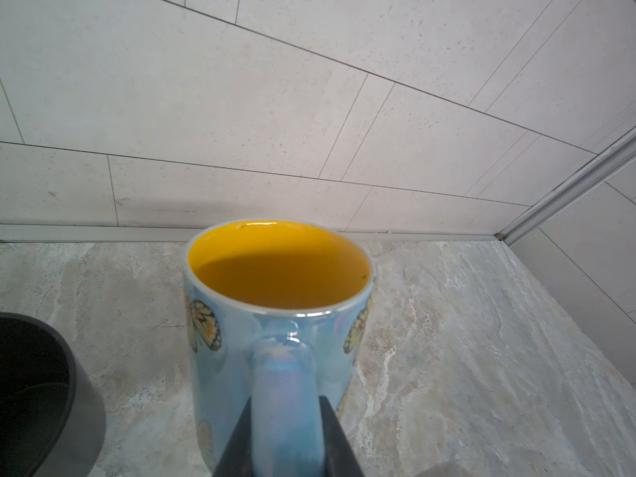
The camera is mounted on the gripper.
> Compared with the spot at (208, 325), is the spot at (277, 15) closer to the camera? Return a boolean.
False
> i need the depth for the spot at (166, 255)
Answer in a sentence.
The spot at (166, 255) lies at roughly 27.0 centimeters from the camera.
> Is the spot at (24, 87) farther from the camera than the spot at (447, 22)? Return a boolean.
False
